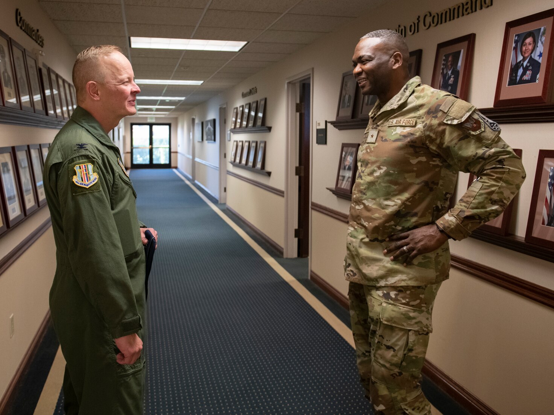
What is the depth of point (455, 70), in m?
2.482
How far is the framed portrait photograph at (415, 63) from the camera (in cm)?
287.7
